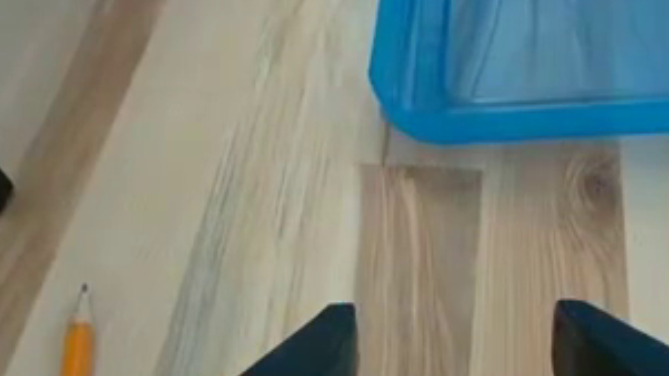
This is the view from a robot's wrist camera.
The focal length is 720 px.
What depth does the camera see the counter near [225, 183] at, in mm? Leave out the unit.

243

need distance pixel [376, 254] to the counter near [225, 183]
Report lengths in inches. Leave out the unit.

2.3

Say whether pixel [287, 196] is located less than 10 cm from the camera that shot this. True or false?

false

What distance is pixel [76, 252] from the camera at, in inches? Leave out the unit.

9.2

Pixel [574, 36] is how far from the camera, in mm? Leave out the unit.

259

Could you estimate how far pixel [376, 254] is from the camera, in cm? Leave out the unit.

22.0

